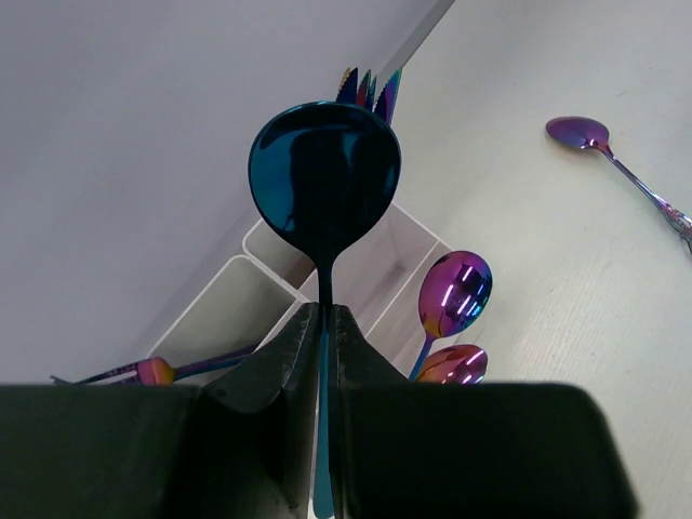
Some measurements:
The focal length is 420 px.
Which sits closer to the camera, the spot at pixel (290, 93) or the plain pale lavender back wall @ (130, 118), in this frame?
the plain pale lavender back wall @ (130, 118)
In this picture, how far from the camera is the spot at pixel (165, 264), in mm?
389 millimeters
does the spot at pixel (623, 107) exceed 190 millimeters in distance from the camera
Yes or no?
yes
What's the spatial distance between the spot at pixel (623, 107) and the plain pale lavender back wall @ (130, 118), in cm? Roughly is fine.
45 centimeters
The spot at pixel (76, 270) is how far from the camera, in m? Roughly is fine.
0.32 meters
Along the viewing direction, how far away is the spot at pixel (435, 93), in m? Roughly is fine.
0.49 meters
